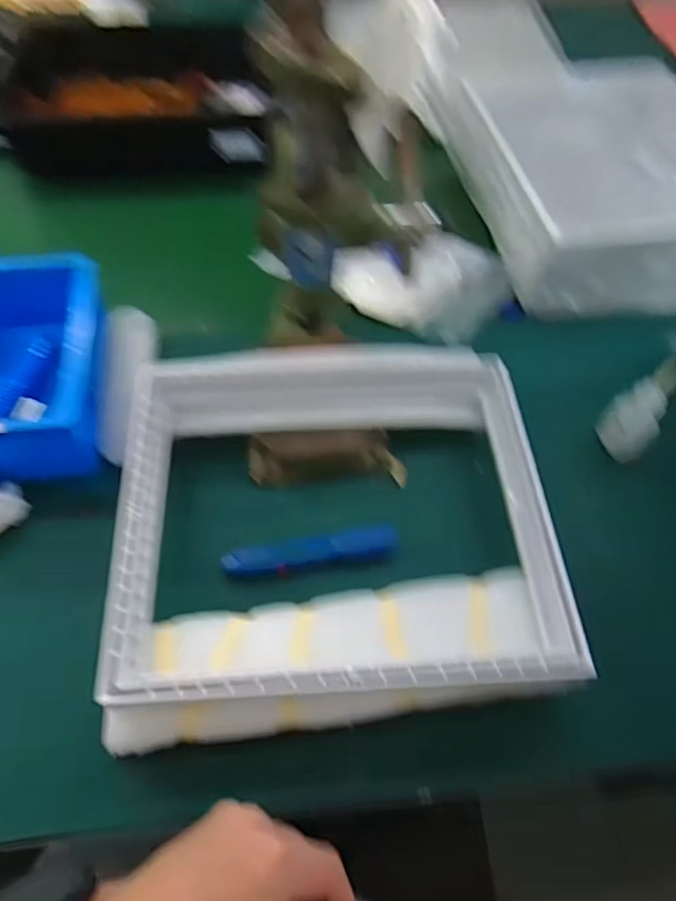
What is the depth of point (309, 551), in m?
0.481
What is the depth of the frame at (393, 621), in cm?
47.6
